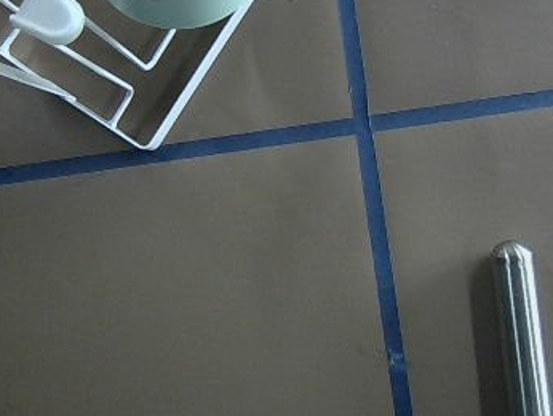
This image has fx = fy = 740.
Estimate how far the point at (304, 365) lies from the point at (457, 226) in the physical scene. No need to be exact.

12cm

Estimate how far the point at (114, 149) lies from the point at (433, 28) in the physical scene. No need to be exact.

20cm

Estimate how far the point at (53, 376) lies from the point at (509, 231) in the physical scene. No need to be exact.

27cm

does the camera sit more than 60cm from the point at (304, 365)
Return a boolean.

False

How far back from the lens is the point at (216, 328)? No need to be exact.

43cm

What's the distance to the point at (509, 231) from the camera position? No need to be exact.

41cm

